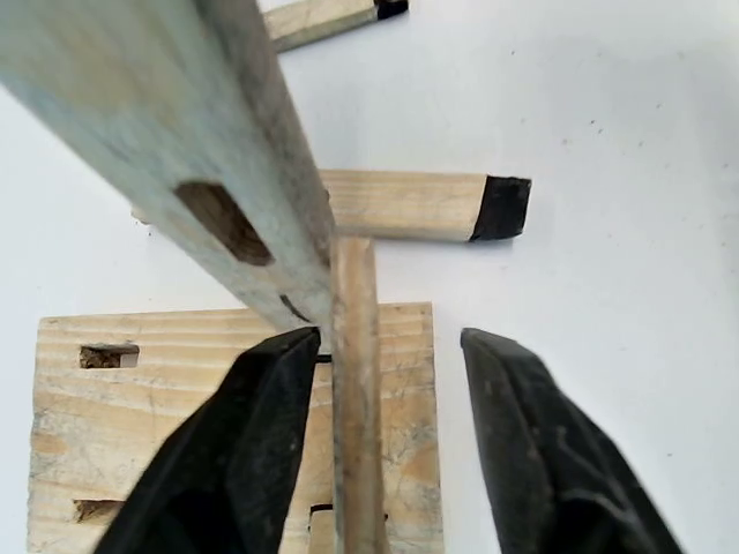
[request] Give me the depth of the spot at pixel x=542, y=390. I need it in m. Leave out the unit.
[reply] 0.065
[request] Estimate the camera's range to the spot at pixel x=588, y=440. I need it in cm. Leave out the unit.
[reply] 6.0
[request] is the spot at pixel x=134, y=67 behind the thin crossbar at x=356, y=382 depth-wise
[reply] no
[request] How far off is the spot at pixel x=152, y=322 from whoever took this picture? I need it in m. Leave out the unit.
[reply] 0.189
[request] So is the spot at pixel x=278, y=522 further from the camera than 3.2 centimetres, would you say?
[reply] yes
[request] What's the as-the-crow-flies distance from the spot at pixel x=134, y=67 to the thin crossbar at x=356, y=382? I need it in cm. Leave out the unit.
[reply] 7.4
